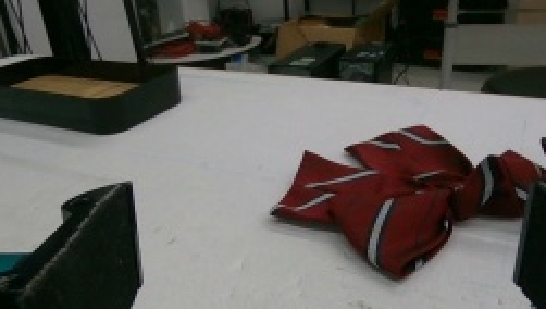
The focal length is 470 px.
(1) How much farther off is the point at (x=70, y=40) than the point at (x=268, y=253)? No need to be exact.
Solution: 1.17 m
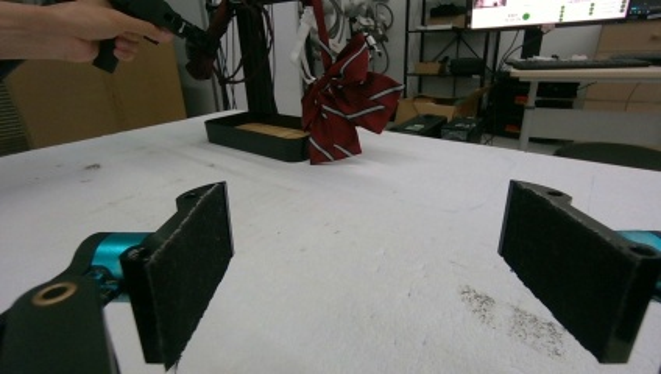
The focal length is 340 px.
(2) How much farther off is the point at (x=331, y=144) than the point at (x=328, y=346)? No need to be exact.
Solution: 0.24 m
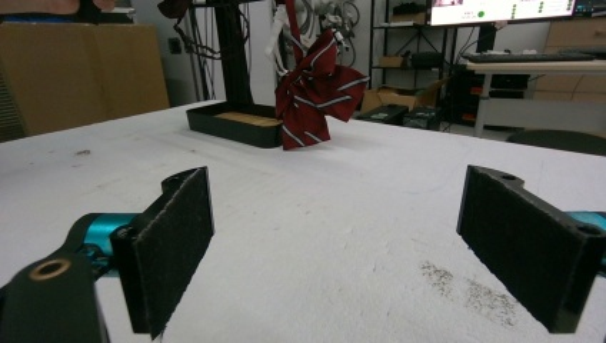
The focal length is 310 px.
(3) How much farther off is the point at (x=199, y=130) than the point at (x=325, y=317)? No need to be exact.
Solution: 0.33 m
